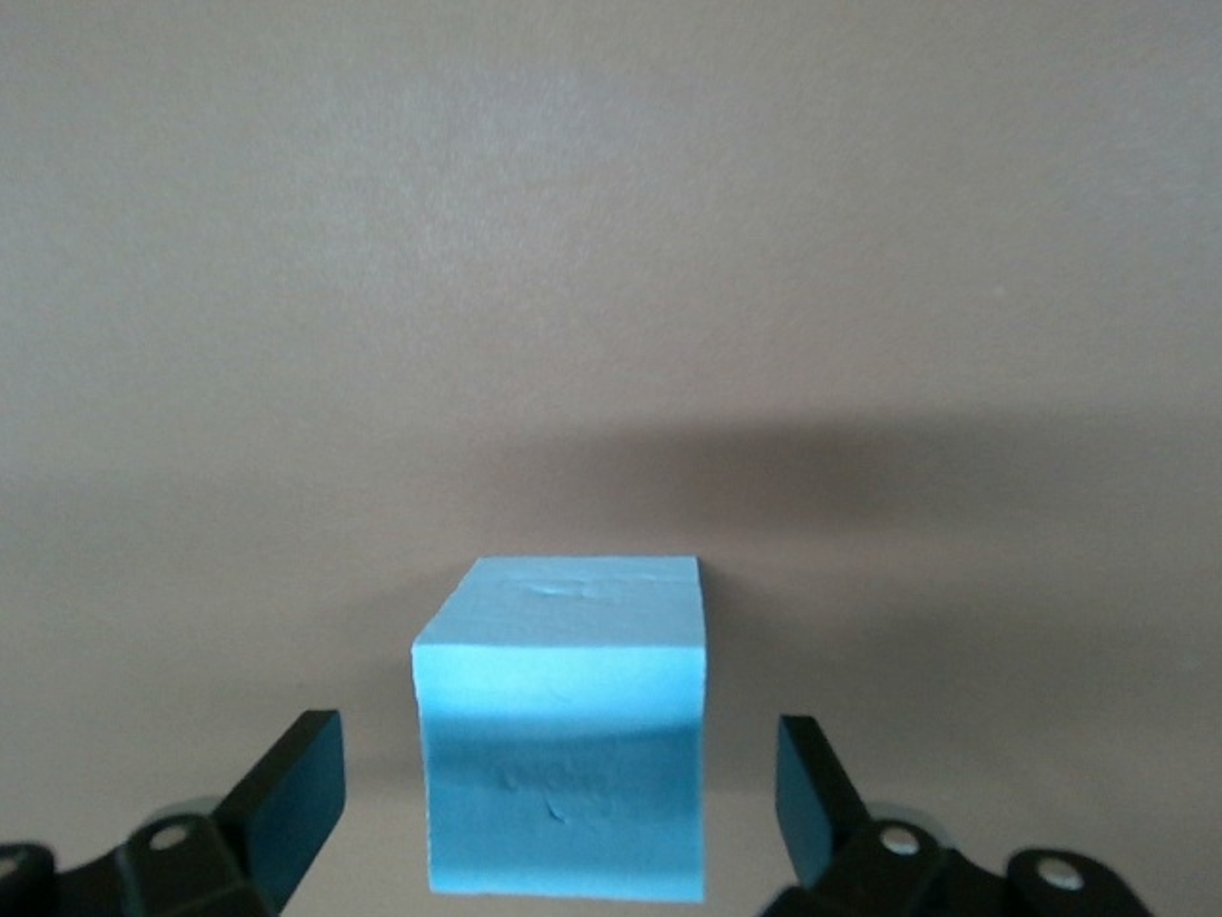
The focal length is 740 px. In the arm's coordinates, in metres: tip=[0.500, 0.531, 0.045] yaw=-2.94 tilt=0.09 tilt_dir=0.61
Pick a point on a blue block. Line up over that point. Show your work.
Blue block: at (568, 767)
Spot straight below the gripper: (567, 730)
Offset right in the image ≈ 0.002 m
Offset up in the image ≈ -0.001 m
Image right, in the arm's axes = (cos(yaw), sin(yaw)) = (cos(-2.94), sin(-2.94)) = (-0.980, -0.200)
Image up, in the arm's axes = (-sin(yaw), cos(yaw)) = (0.200, -0.980)
Move = offset right × image right + offset up × image up = 0.002 × (-0.980, -0.200) + (-0.001) × (0.200, -0.980) = (-0.002, 0.001) m
New position = tip + move = (0.500, 0.531) + (-0.002, 0.001) = (0.498, 0.532) m
Length of the move = √((-0.002)² + 0.001²) = 0.002 m
Lined up to begin with (within 0.02 m)? 0.002 < 0.02, so yes
